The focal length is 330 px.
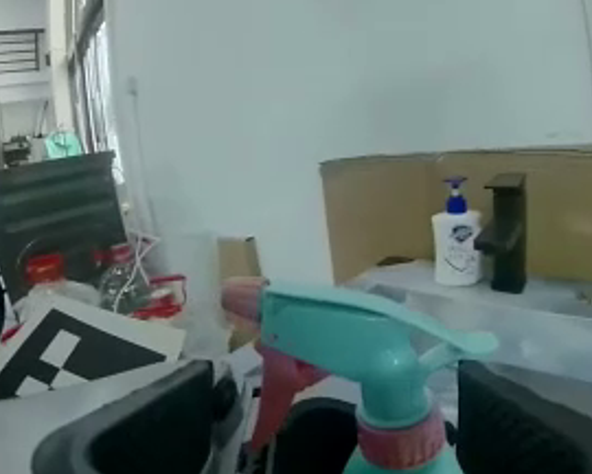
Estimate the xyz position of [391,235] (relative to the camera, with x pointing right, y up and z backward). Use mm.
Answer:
(204, 1, -687)

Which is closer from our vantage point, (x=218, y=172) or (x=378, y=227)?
(x=378, y=227)

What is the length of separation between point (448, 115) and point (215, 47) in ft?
2.83

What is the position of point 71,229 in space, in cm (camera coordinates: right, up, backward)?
(-83.9, 1.6, -112.9)

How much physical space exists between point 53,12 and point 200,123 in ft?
18.42

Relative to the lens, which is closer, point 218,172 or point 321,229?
point 321,229

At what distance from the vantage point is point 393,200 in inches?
26.00

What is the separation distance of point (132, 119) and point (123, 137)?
223 millimetres

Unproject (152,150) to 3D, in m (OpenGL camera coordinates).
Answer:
(-0.771, 0.449, -1.669)

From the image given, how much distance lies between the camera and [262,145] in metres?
0.97

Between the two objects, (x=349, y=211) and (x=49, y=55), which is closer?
(x=349, y=211)

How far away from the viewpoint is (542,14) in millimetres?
368

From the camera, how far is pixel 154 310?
875 millimetres

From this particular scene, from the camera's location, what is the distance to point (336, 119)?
0.74m

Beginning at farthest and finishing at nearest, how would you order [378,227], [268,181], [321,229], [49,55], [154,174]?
1. [49,55]
2. [154,174]
3. [268,181]
4. [321,229]
5. [378,227]

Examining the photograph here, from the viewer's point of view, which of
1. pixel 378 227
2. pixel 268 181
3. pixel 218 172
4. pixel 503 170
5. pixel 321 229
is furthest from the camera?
pixel 218 172

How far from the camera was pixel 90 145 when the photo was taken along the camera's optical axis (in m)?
3.99

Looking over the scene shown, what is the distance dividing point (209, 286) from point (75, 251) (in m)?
0.52

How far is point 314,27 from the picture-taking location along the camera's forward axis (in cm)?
70.9

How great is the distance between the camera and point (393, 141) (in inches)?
25.46

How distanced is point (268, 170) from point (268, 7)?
1.548 ft

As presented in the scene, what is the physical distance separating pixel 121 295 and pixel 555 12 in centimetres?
133.6

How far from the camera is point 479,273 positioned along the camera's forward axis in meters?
0.48
